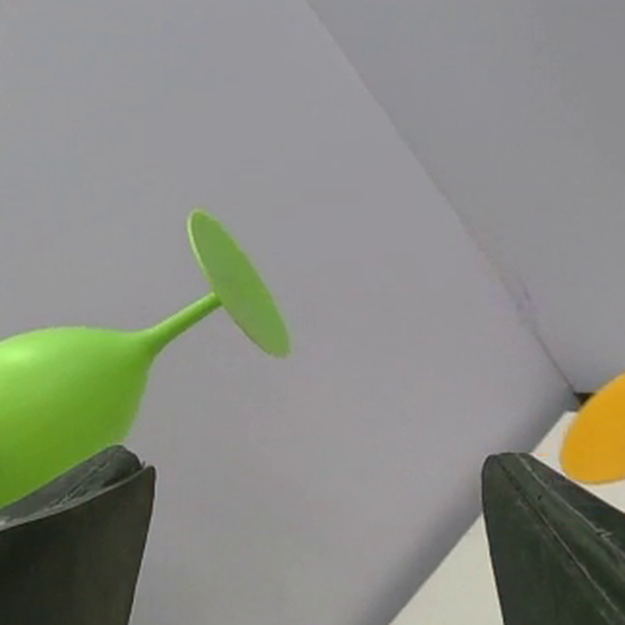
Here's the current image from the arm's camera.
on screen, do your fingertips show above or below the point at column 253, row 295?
below

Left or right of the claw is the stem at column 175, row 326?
left

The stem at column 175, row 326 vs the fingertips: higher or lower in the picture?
higher

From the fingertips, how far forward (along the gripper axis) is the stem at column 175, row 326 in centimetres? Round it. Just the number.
16

